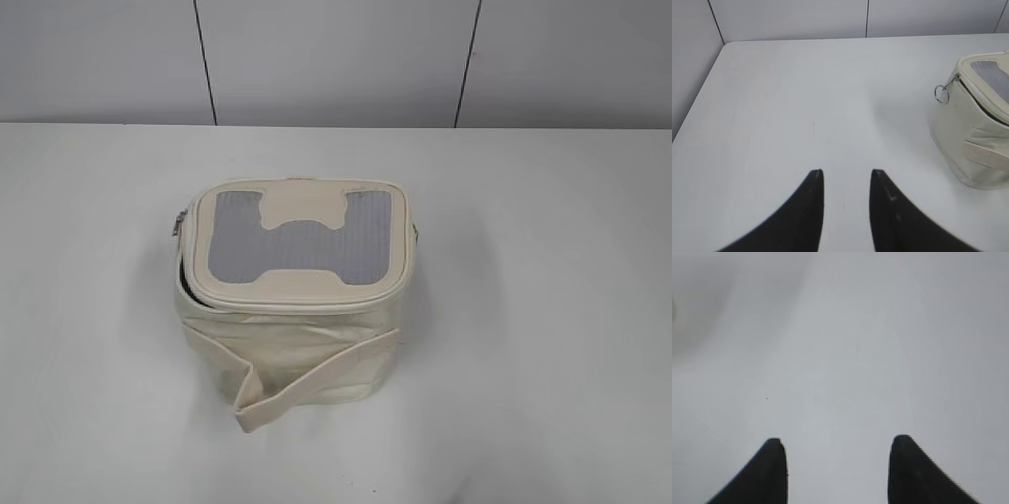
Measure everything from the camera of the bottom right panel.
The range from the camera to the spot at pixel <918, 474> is 9.2 centimetres.
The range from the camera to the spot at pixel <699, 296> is 46.6 centimetres.
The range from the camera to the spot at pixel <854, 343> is 42.0 centimetres.
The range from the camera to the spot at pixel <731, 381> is 39.1 centimetres.
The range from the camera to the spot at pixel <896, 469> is 10.7 centimetres.
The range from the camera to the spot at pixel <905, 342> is 42.0 centimetres.
